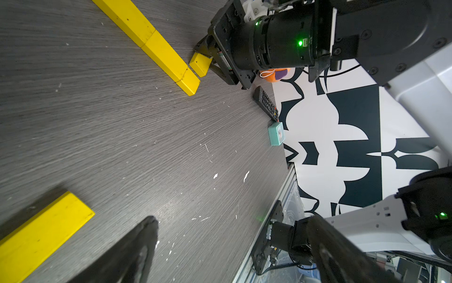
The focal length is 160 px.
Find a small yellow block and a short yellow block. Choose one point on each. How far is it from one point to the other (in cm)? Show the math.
Small yellow block: pixel (200, 63), depth ≈ 27.5 cm
Short yellow block: pixel (157, 48), depth ≈ 21.6 cm
Difference across the image ≈ 4.8 cm
Depth difference = 27.5 − 21.6 = 5.9 cm
Straight-line distance = √(difference across the image² + depth difference²) = √(4.8² + 5.9²) = 7.6 cm
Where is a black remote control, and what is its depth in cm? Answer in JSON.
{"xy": [261, 97], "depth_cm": 44.6}
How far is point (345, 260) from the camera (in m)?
0.07
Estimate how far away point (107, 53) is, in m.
0.18
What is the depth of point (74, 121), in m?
0.16
